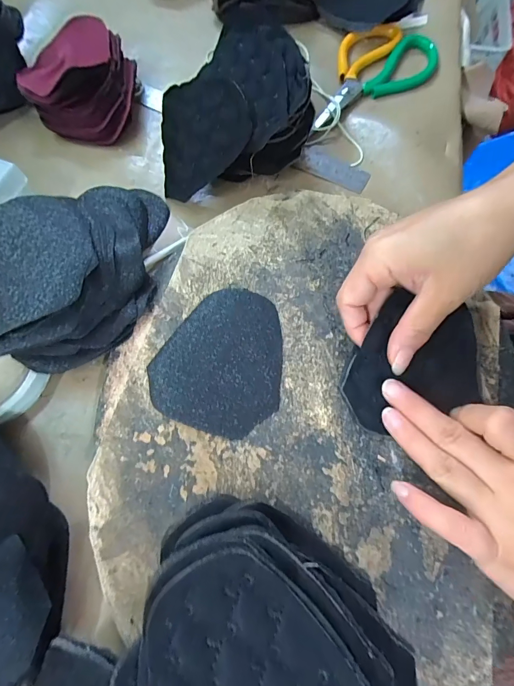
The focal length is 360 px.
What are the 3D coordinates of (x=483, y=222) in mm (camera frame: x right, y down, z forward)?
(122, -65, 192)

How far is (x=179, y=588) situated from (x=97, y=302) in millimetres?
177

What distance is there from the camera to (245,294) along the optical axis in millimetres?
269

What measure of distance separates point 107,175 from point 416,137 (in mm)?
293

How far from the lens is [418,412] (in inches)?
8.79

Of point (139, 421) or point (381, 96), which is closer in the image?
point (139, 421)

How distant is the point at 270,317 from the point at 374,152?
0.207 m

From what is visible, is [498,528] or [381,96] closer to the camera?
[498,528]

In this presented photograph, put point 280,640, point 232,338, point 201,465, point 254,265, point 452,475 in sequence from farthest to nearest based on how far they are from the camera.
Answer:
point 254,265 → point 232,338 → point 201,465 → point 452,475 → point 280,640

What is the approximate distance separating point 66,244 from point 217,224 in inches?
4.52

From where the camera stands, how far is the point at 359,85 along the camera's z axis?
1.180 feet

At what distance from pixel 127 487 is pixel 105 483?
14 millimetres

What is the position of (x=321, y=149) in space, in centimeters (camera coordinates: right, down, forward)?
(6.2, -18.4, 34.0)

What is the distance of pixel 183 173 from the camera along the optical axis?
0.299 m

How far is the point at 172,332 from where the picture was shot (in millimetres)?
262

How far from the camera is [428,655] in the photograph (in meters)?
0.190

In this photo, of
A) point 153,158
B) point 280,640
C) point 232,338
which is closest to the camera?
point 280,640

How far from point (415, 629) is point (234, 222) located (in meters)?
0.295

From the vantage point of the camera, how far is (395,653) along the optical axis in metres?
0.170

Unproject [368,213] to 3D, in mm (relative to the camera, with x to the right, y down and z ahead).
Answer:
(93, -108, 299)

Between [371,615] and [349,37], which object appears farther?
[349,37]

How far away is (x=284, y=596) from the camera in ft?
0.490

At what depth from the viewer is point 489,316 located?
0.862ft
